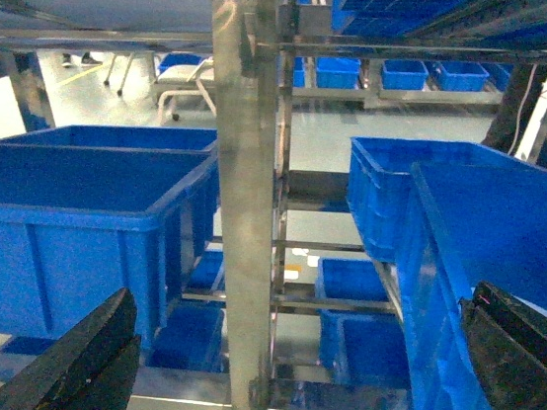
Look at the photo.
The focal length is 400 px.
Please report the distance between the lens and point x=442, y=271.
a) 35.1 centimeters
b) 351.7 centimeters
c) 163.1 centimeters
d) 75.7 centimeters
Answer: a
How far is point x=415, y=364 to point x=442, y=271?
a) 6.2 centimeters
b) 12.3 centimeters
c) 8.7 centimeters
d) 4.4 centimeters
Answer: b
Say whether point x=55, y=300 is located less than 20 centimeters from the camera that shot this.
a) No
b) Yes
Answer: a
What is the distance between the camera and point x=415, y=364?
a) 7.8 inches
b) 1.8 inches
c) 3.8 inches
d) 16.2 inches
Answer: d
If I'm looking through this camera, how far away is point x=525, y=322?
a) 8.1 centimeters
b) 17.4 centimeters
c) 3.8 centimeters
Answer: a
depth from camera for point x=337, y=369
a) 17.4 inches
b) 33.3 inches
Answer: b
